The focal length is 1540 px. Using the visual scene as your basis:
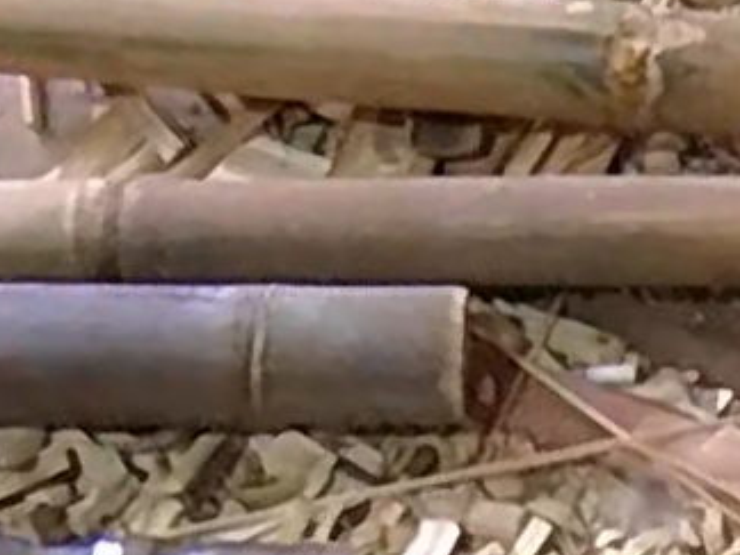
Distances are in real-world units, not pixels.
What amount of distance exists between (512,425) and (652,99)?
0.509 ft

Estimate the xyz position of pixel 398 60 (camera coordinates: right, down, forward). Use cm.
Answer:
(1.3, -9.7, 68.4)

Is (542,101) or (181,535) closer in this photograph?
(181,535)

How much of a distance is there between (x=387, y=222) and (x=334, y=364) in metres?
0.073

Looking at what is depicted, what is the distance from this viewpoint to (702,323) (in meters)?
0.661

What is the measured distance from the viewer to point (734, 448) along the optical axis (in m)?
0.620

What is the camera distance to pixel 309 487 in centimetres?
63.0

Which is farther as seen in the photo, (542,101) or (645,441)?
(542,101)

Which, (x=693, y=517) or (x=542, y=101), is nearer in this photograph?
(x=693, y=517)

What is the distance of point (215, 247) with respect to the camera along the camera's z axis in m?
0.659

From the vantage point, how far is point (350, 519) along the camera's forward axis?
24.43 inches

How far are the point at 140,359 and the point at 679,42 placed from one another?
265 millimetres

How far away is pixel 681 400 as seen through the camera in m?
0.637

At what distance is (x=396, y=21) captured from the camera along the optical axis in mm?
672

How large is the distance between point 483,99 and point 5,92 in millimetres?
243

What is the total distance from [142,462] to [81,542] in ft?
0.130

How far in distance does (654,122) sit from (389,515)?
20.7 centimetres

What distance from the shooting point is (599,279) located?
645mm

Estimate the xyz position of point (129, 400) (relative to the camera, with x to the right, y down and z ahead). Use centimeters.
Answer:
(-9.7, 5.0, 62.9)

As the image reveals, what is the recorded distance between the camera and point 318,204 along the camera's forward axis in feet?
2.148

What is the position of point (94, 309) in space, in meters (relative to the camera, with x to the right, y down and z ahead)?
(-0.109, 0.013, 0.622)
